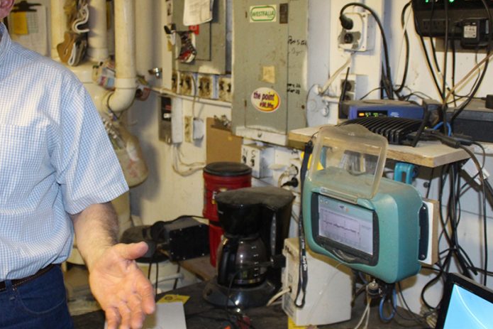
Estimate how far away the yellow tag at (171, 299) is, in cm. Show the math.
Endpoints: (159, 298), (188, 299)
Real size ~ 9.4 cm
Apparent size = sqrt((188 - 159)**2 + (299 - 298)**2) = 29 px
Focal length ~ 610 px
Distance from the camera = focal length * real size / apparent size = 610 * 9.4 / 29 = 197.7 cm
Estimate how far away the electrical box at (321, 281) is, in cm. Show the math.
Endpoints: (297, 237), (297, 325)
Real size ~ 25.8 cm
Apparent size = 325 - 237 = 88 px
Distance from the camera = focal length * real size / apparent size = 610 * 25.8 / 88 = 178.8 cm
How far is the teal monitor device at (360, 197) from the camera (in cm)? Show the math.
Endpoints: (363, 126), (363, 273)
Real size ~ 34.0 cm
Apparent size = 273 - 126 = 147 px
Distance from the camera = focal length * real size / apparent size = 610 * 34.0 / 147 = 141.1 cm
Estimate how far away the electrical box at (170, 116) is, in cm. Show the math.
Endpoints: (168, 94), (168, 144)
Real size ~ 26.6 cm
Apparent size = 144 - 94 = 50 px
Distance from the camera = focal length * real size / apparent size = 610 * 26.6 / 50 = 324.5 cm
